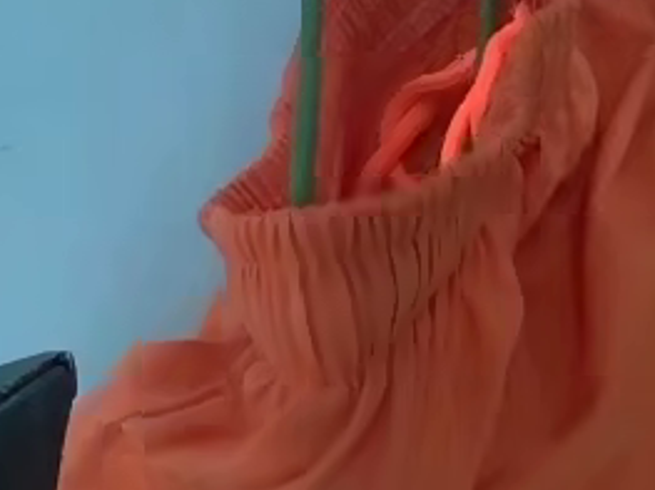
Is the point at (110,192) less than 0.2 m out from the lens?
No.
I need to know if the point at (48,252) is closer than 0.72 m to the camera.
Yes.
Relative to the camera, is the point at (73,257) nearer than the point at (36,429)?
No.
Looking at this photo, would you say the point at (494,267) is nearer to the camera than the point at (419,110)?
Yes.
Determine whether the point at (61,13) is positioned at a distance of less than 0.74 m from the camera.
Yes.
